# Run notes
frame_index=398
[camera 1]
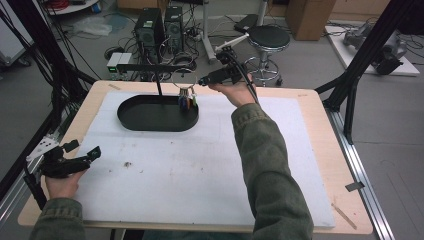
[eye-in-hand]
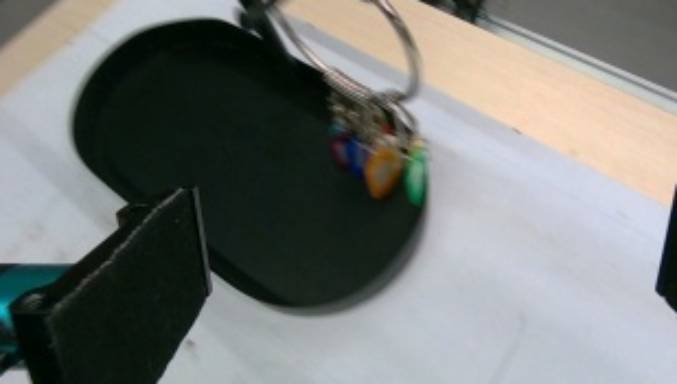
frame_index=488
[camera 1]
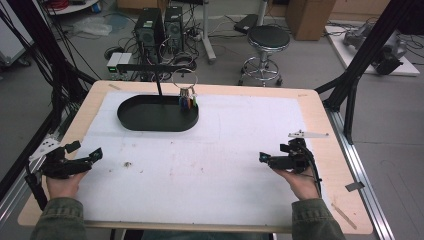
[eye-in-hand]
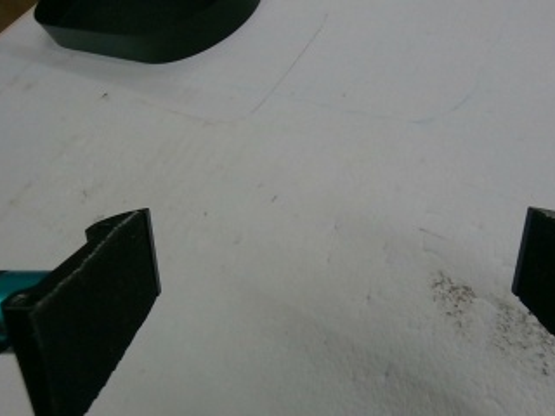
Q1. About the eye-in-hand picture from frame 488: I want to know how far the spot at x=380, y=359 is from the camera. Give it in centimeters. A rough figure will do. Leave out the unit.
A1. 16

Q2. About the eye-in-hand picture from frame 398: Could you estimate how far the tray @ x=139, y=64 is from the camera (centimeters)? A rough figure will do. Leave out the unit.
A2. 42

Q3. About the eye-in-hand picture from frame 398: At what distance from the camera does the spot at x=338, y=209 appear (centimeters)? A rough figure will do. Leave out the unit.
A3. 33

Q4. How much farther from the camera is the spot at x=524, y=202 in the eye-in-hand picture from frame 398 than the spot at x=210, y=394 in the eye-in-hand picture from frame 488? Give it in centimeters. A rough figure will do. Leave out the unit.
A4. 13

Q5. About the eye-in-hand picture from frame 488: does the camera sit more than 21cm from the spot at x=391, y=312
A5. no

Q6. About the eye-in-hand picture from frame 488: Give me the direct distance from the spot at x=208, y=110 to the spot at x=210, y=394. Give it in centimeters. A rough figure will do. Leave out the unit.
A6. 20

